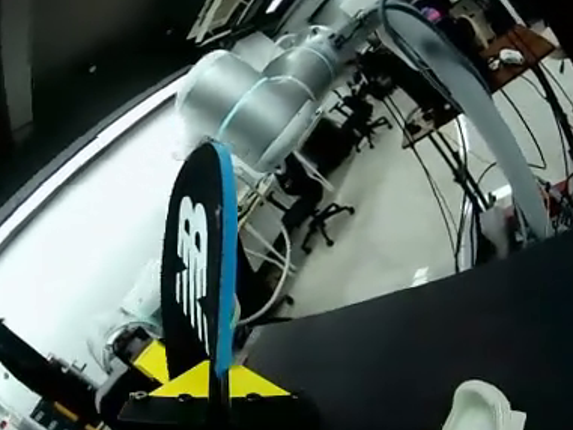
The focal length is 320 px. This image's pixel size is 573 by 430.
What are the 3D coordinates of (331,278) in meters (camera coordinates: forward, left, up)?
(2.579, -0.382, -0.518)

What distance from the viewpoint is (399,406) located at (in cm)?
41.3

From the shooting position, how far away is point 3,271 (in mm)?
2101

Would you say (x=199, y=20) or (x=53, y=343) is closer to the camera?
(x=53, y=343)

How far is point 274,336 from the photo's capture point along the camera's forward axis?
3.027 feet

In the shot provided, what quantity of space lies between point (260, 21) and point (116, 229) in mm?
4337

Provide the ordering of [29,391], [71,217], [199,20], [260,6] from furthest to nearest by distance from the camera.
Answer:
[260,6], [199,20], [71,217], [29,391]

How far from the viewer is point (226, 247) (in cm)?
10.8

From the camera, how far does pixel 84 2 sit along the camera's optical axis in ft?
6.406

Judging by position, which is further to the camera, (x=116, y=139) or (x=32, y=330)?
(x=116, y=139)

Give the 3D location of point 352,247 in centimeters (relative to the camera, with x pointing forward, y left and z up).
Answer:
(270.0, -57.6, -26.9)

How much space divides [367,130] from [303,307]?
108.35 inches

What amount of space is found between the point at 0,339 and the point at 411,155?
12.616 ft

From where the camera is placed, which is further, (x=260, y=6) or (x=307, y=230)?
(x=260, y=6)

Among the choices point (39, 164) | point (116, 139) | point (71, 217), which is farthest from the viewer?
point (116, 139)

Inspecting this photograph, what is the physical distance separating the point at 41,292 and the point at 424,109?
3261 millimetres

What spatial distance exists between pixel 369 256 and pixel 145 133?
2.977 metres

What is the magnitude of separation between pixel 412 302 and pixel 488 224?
763 mm

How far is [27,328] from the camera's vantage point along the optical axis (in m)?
2.045

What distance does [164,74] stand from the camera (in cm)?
367.0

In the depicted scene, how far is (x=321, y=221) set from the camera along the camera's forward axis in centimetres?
328.4

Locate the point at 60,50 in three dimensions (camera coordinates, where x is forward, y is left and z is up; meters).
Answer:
(2.183, 2.042, 1.678)

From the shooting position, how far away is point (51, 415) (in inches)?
63.17
